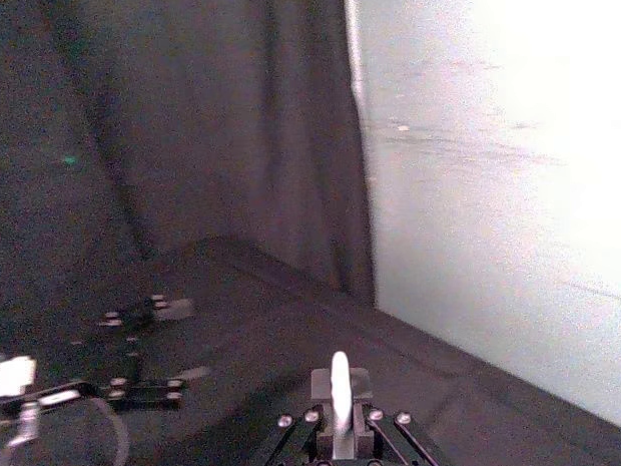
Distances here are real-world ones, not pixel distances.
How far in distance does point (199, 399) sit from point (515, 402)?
32.6cm

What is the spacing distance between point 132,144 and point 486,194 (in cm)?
63.4

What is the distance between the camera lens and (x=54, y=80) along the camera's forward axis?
0.61 meters

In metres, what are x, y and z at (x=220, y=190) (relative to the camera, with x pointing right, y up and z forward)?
(-0.187, 0.088, 0.824)

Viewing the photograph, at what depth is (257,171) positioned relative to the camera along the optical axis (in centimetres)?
82.9

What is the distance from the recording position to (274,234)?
0.89 meters

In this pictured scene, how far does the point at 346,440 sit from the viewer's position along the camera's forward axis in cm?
14.1

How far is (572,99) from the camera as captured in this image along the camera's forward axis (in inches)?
21.20

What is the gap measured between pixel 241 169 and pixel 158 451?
556mm

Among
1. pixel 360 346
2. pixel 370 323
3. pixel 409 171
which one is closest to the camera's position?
pixel 360 346

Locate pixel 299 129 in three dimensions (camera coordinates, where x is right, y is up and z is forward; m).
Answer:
(-0.022, 0.214, 0.816)

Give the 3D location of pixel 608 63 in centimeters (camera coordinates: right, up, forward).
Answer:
(38.0, 21.6, 49.6)

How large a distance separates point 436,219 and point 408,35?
0.34 m

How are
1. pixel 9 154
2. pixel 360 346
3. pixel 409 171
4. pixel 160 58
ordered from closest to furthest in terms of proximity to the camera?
1. pixel 360 346
2. pixel 9 154
3. pixel 160 58
4. pixel 409 171

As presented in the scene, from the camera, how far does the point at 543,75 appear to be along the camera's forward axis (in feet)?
1.82

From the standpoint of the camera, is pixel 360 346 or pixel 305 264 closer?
pixel 360 346

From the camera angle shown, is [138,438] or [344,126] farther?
[344,126]

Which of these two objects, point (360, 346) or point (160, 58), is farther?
point (160, 58)

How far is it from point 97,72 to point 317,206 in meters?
0.48

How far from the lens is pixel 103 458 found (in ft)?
1.22

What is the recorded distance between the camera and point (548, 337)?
27.16 inches

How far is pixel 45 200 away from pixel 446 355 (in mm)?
662

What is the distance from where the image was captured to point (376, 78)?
774 mm
